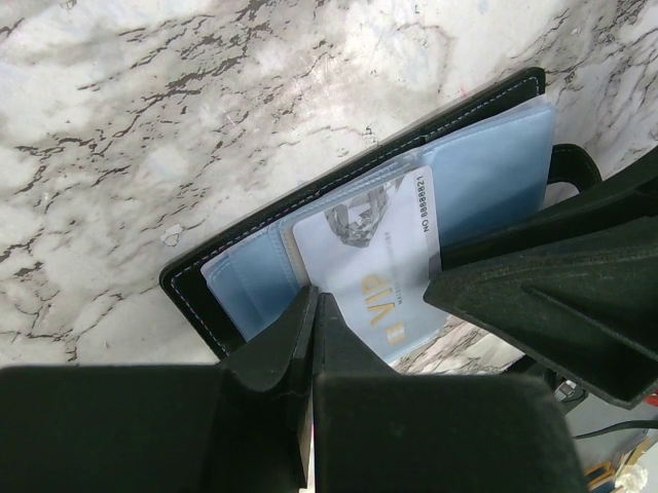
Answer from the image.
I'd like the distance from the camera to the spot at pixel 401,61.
5.1 in
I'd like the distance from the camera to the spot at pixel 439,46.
5.2 in
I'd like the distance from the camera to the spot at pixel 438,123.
5.8 in
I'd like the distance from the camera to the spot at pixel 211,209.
4.9 in
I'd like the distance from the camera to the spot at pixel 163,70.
4.0 in
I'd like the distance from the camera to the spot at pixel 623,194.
5.6 in
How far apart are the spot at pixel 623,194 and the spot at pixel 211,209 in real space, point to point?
5.6 in
